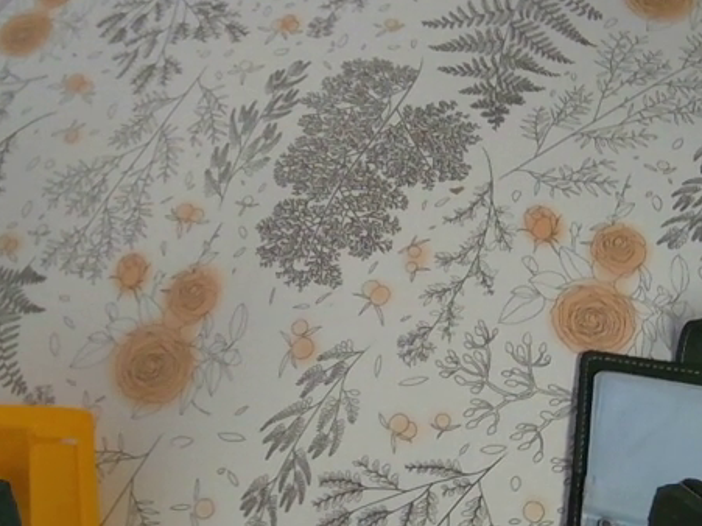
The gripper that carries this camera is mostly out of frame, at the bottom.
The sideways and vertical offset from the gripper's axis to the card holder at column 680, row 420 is 15.1 centimeters to the right and 10.8 centimeters down.
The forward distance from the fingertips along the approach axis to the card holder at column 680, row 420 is 16.7 centimeters.
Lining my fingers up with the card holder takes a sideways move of 15.1 centimeters to the right.
